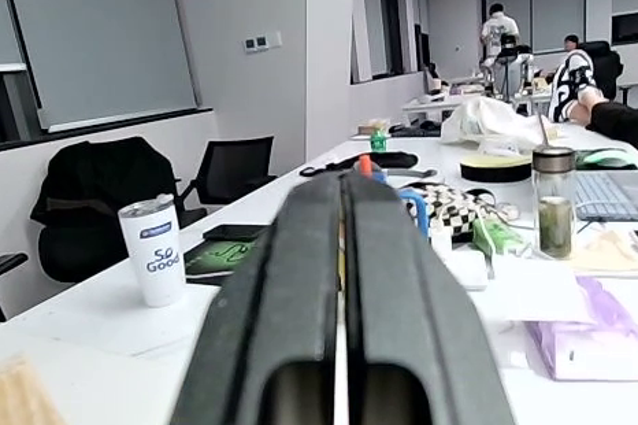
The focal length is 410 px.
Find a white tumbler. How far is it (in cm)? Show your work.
Location: (151, 232)
Endpoints: (145, 202), (165, 304)
Span in pixels = sqrt((165 - 145)**2 + (304 - 202)**2) = 104 px
Real span ~ 17.9 cm
Depth = focal length * real span / span in pixels = 410 * 17.9 / 104 = 70.6 cm
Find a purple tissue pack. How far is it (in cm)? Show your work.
Location: (604, 350)
Endpoints: (545, 363), (632, 319)
Span in pixels = sqrt((632 - 545)**2 + (363 - 319)**2) = 97 px
Real span ~ 10.3 cm
Depth = focal length * real span / span in pixels = 410 * 10.3 / 97 = 43.5 cm
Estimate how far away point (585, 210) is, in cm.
86.4
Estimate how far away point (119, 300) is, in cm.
74.9
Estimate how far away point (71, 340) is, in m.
0.638
